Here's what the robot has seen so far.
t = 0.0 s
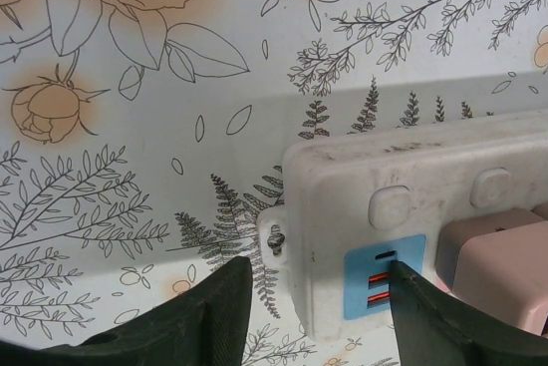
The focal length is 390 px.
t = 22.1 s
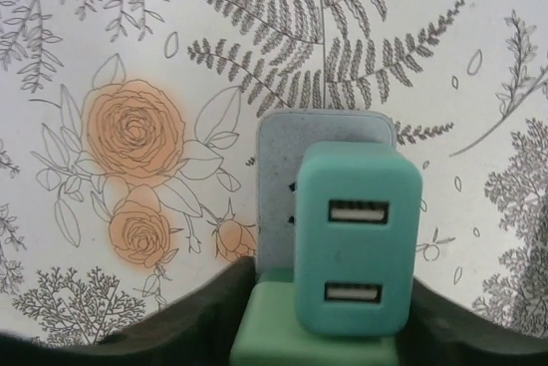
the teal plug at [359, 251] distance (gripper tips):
6.9 centimetres
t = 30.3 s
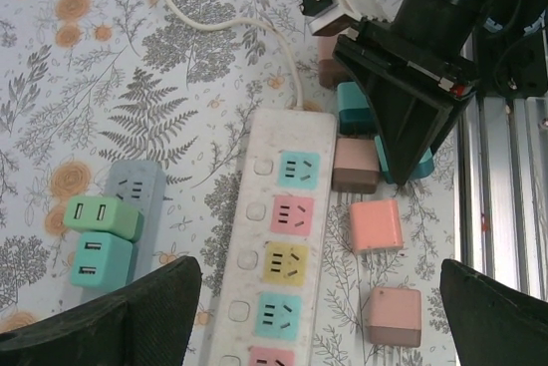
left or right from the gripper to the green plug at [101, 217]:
left
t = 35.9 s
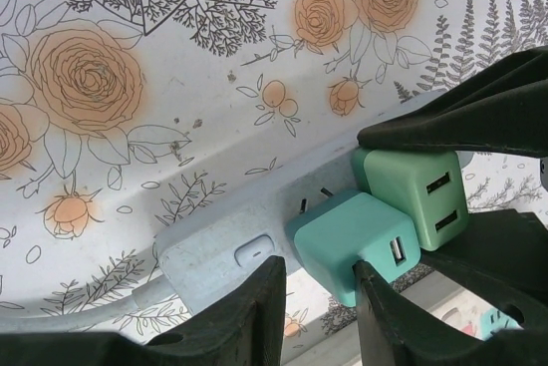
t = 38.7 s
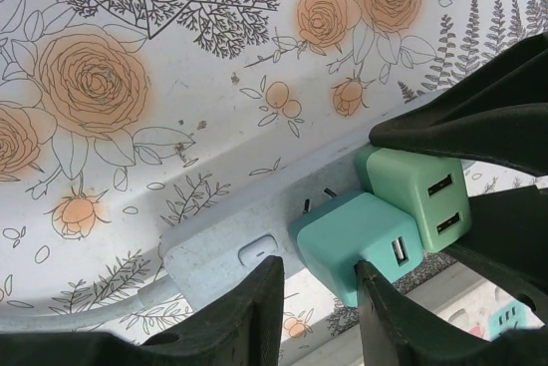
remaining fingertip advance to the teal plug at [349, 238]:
1.0 centimetres
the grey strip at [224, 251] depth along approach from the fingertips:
1.7 centimetres
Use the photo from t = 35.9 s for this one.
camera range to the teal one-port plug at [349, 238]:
15.2 centimetres
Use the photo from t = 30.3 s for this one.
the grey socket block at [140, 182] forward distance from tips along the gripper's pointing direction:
16.4 centimetres
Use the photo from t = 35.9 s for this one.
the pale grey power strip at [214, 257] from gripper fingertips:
4.9 centimetres
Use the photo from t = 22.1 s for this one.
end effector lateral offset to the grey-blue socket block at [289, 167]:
left by 0.9 centimetres
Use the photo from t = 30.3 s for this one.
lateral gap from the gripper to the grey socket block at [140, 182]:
left by 15.9 centimetres
